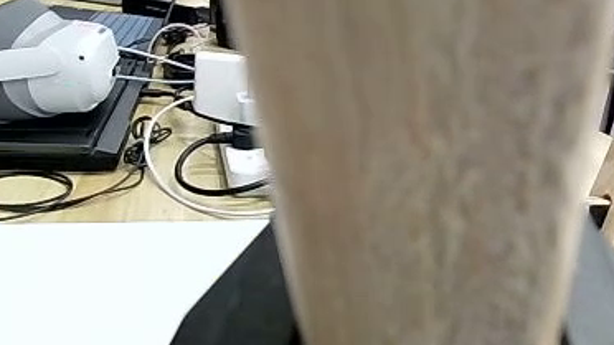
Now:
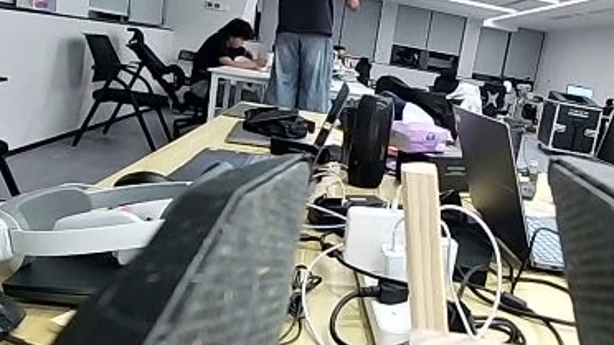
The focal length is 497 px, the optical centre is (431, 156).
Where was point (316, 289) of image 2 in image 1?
[165, 141]
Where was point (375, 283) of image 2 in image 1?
[229, 129]
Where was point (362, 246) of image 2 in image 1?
[215, 95]
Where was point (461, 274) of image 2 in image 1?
hidden
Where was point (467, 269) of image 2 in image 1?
hidden
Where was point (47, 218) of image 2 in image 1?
out of view
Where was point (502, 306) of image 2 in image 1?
hidden
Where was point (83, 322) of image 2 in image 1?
on the gripper
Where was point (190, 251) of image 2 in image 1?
on the gripper
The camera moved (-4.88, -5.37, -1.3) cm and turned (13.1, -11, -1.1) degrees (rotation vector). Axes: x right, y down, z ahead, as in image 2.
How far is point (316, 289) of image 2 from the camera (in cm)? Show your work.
Match in image 1: (165, 141)
Lens distortion: small
With the camera's turn undone = (165, 141) rotated by (-13.1, 11, 1.1) degrees = (274, 249)
Shift in x = 274 − 316 = -42 px
Pixels from centre = 274 − 431 = -157 px
Depth = (focal length × move right − pixels from centre × move ahead) ÷ shift = (497 × (-4.88) − (-157) × (-1.3)) ÷ (-42) = (-2425.36 − 204.1) ÷ (-42) = -2629.46 ÷ (-42) = 62.6 cm
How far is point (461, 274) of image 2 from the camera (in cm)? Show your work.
Match in image 1: hidden, so can't triangulate
Estimated depth ≈ 71.3 cm
